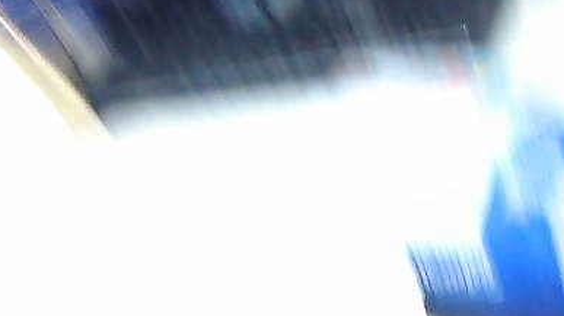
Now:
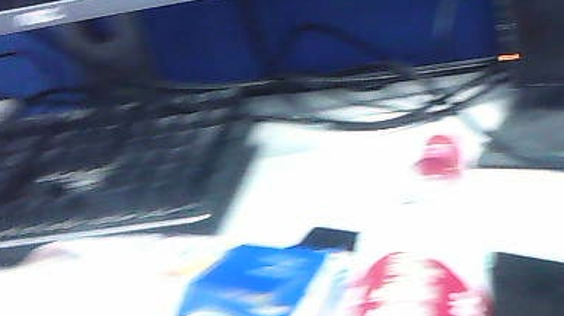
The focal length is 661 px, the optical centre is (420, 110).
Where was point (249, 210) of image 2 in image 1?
[513, 31]
